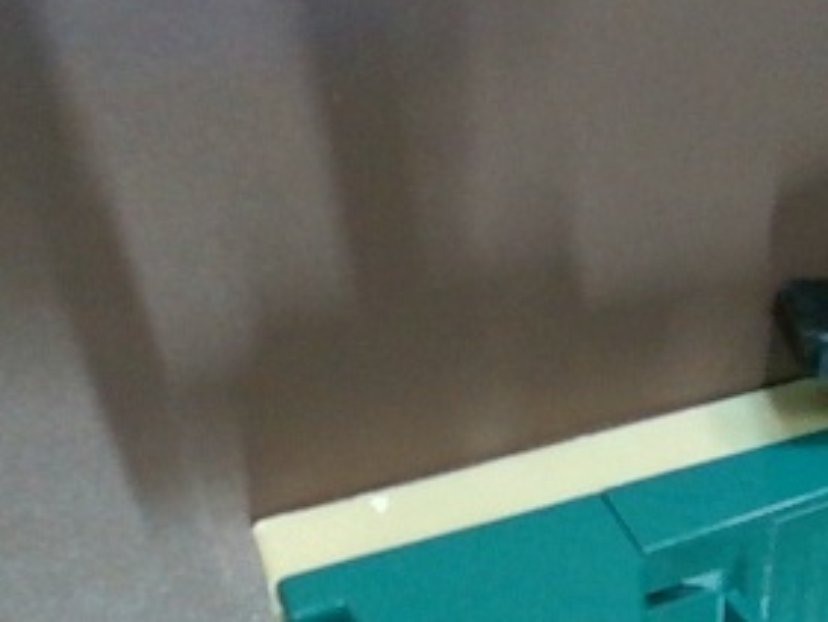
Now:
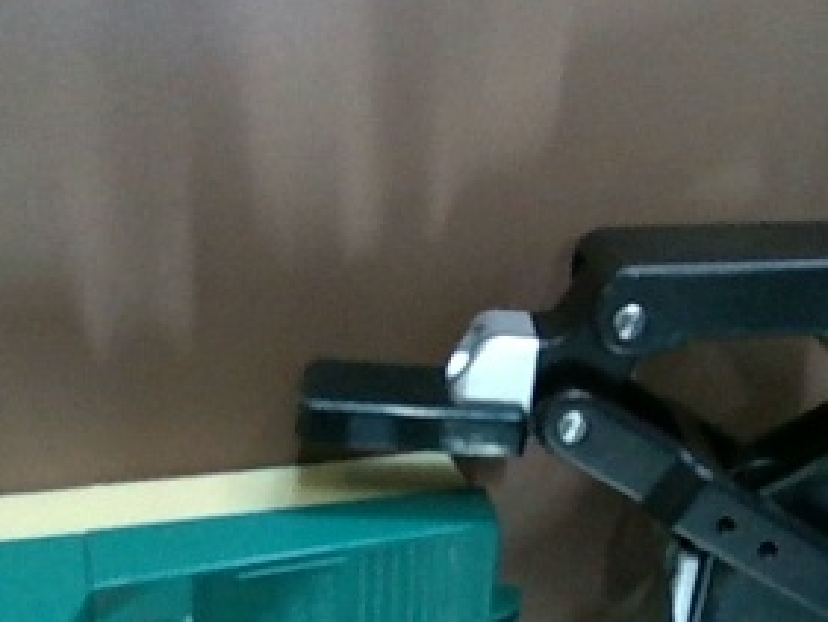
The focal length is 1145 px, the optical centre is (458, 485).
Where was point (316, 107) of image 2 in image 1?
[815, 13]
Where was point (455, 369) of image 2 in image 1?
out of view
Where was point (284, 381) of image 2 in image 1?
[758, 302]
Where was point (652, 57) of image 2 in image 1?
out of view
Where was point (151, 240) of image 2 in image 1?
[645, 182]
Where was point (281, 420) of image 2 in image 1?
[753, 346]
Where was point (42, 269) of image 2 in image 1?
[542, 230]
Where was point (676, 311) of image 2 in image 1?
out of view
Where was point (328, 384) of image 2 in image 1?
out of view
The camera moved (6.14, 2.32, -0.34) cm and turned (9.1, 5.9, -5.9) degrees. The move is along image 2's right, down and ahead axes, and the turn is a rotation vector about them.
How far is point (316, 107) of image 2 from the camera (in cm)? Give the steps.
Match in image 1: (815, 13)
Lens distortion: small
With the camera's turn undone = (815, 13) rotated by (-9.1, -5.9, 5.9) degrees = (710, 253)
Disparity in x = 710 − 316 = 394 px
Pixels from centre = 710 − 458 = 252 px
Depth = (focal length × move right − pixels from centre × move ahead) / disparity = (1145 × 6.14 − 252 × (-0.34)) / 394 = (7030.3 − (-85.68)) / 394 = 7115.98 / 394 = 18.1 cm
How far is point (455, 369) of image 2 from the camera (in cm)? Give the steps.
Match in image 1: out of view, so can't triangulate
Depth ≈ 18.9 cm
